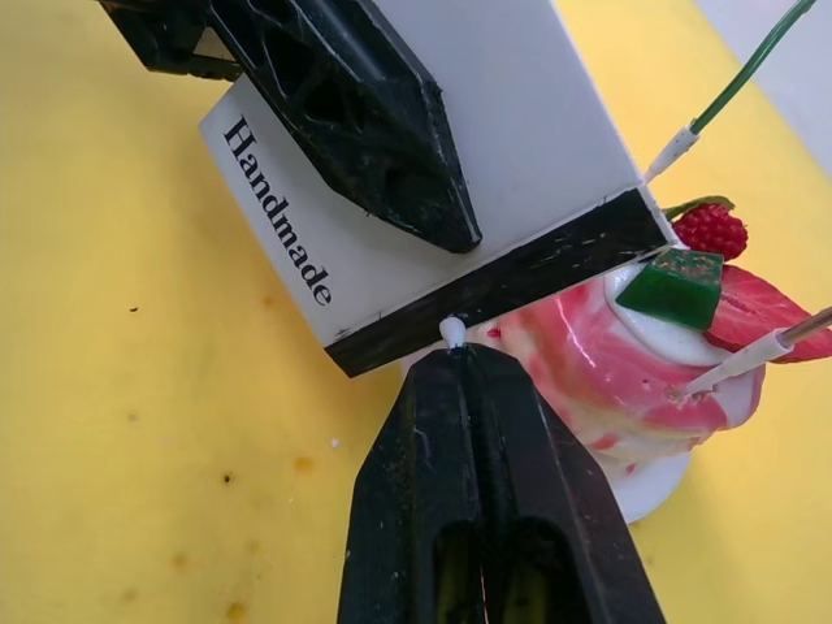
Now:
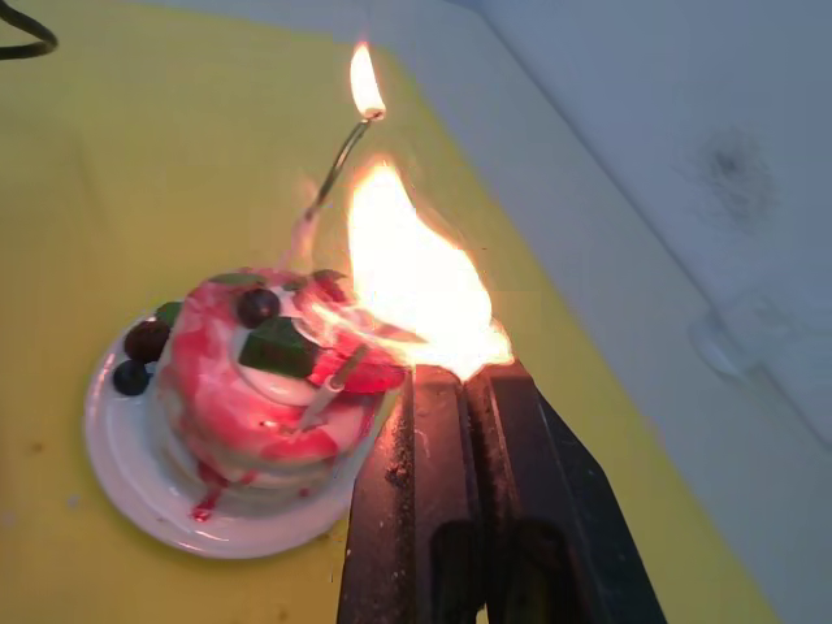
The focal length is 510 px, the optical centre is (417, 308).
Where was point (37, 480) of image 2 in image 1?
[355, 407]
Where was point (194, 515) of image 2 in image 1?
hidden
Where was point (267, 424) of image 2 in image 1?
[647, 382]
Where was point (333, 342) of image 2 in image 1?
[742, 287]
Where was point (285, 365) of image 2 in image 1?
[684, 313]
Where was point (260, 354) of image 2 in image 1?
[652, 294]
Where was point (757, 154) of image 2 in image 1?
out of view
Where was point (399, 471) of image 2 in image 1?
on the gripper
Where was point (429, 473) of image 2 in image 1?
on the gripper
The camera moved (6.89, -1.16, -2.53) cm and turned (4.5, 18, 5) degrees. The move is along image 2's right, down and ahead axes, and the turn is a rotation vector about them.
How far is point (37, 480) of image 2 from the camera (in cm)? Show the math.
In image 1: (355, 407)
Lens distortion: small
With the camera's turn undone = (355, 407) rotated by (-4.5, -18, -5) degrees = (189, 474)
Parallax in x = 189 - 37 = 152 px
Pixels from centre = 189 - 417 = -228 px
Depth = (focal length · move right - pixels from centre · move ahead) / parallax = (510 · 6.89 - (-228) · (-2.53)) / 152 = (3513.9 - 576.84) / 152 = 2937.06 / 152 = 19.3 cm
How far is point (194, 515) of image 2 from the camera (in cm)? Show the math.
In image 1: hidden, so can't triangulate
Depth by eye ≈ 19.1 cm
